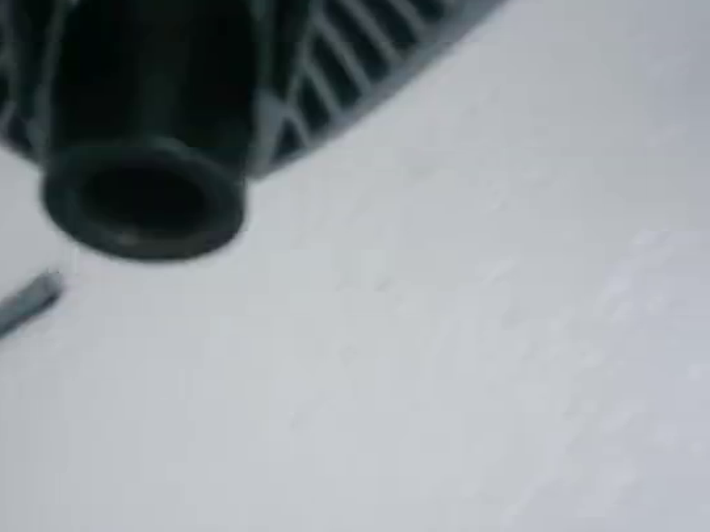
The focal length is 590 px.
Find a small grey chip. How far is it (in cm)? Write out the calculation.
Location: (32, 300)
Edges: (5, 299), (23, 325)
Span in pixels = √((23 - 5)² + (325 - 299)²) = 32 px
Actual span ≈ 1.3 cm
Depth = focal length × actual span / span in pixels = 590 × 1.3 / 32 = 24.0 cm
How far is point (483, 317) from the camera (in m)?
0.30
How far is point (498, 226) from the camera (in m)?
0.30
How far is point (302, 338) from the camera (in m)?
0.28
